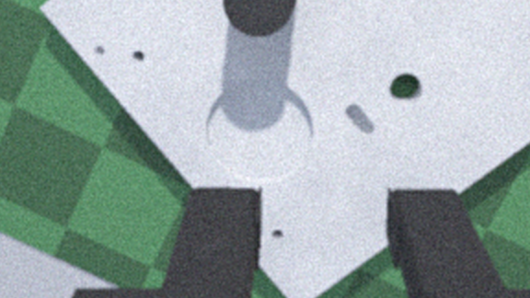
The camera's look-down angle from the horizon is 73 degrees.
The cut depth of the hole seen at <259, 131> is 5 mm.
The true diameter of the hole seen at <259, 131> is 49 mm.
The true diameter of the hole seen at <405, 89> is 15 mm.
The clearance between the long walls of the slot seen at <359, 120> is 8 mm.
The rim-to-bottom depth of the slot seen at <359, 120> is 7 mm.
